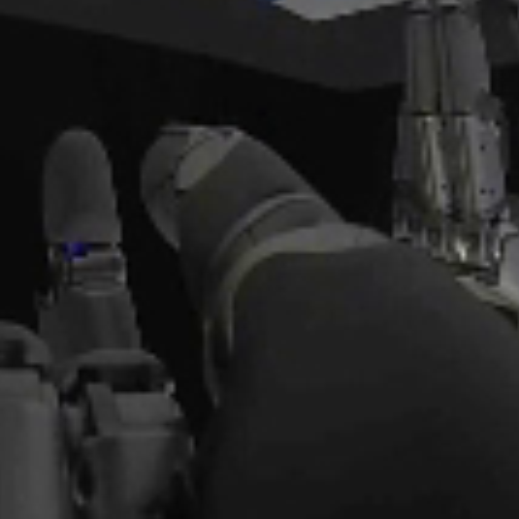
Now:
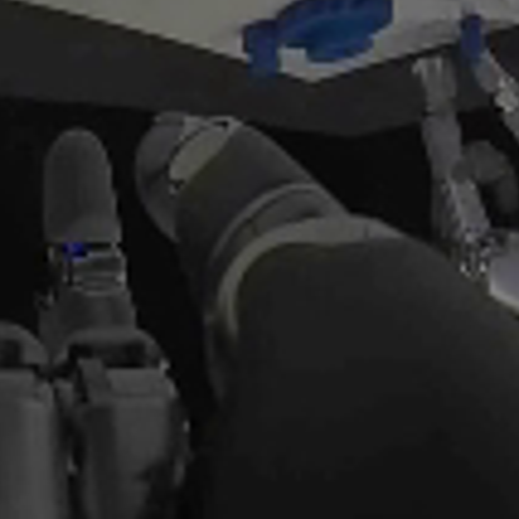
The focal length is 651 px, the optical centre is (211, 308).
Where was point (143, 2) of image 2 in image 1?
out of view
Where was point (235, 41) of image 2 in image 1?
out of view
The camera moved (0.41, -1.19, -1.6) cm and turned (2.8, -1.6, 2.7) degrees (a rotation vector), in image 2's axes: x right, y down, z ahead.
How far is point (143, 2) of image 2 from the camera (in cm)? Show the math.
Match in image 1: out of view, so can't triangulate
Depth ≈ 27.3 cm
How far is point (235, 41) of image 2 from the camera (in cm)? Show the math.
Match in image 1: out of view, so can't triangulate
Depth ≈ 35.1 cm
